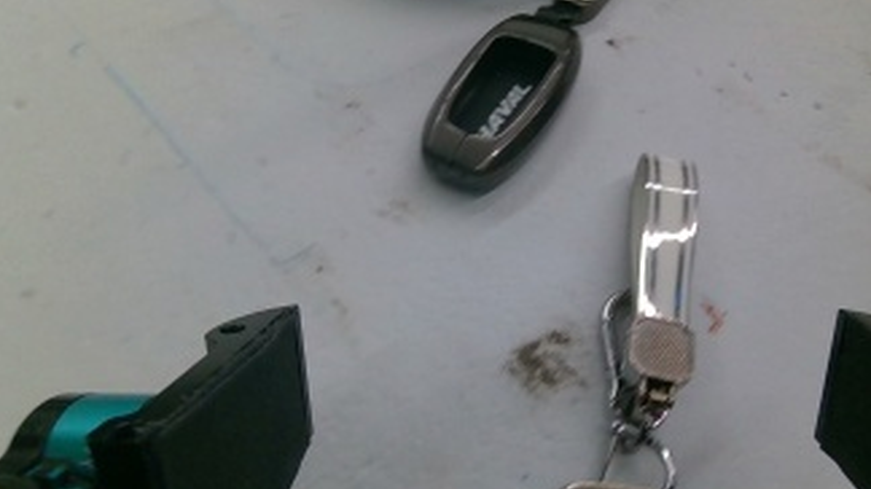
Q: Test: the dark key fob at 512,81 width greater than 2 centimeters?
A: Yes
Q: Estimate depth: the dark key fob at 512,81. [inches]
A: 8.2
